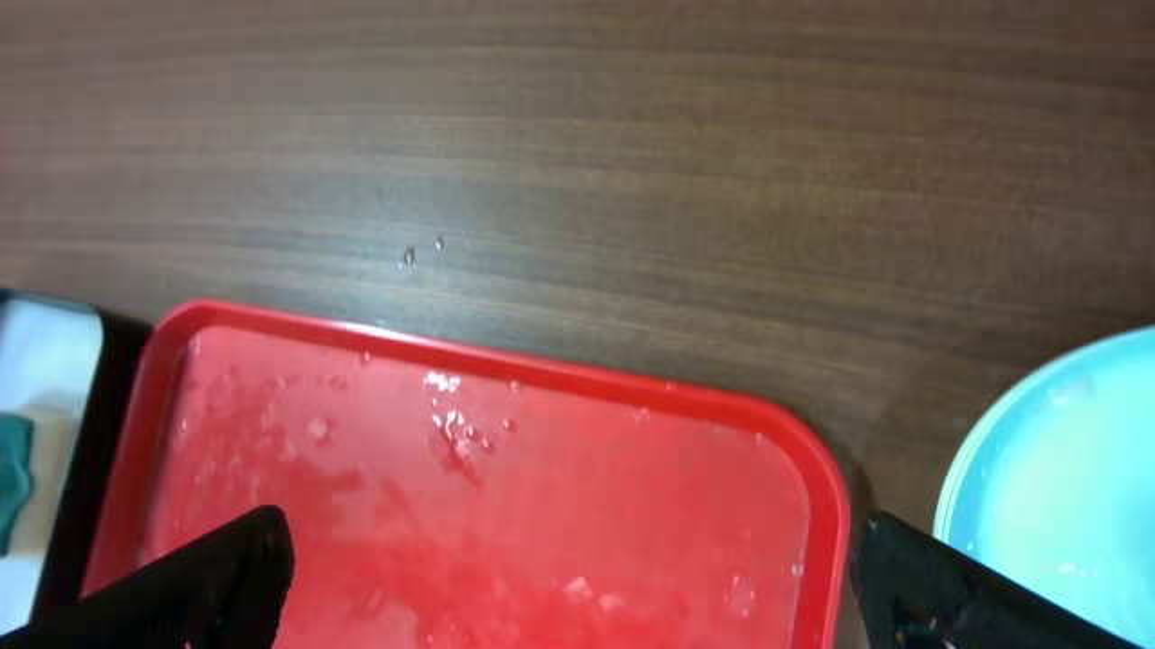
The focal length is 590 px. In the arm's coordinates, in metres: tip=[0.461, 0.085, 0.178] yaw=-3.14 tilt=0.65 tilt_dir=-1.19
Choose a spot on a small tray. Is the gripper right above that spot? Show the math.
Small tray: at (535, 503)
Going straight down, the gripper lands at: (679, 462)
Offset right in the picture ≈ -0.071 m
Offset up in the picture ≈ -0.022 m
Picture right, in the arm's axes = (cos(yaw), sin(yaw)) = (cos(-3.14), sin(-3.14)) = (-1.000, -0.002)
Picture up, in the arm's axes = (-sin(yaw), cos(yaw)) = (0.002, -1.000)
Move = offset right × picture right + offset up × picture up = -0.071 × (-1.000, -0.002) + (-0.022) × (0.002, -1.000) = (0.071, 0.022) m
New position = tip + move = (0.461, 0.085) + (0.071, 0.022) = (0.532, 0.107) m
Distance to move = √(0.071² + 0.022²) = 0.074 m
Lined up (within 0.02 m)? 0.074 ≥ 0.02, so no
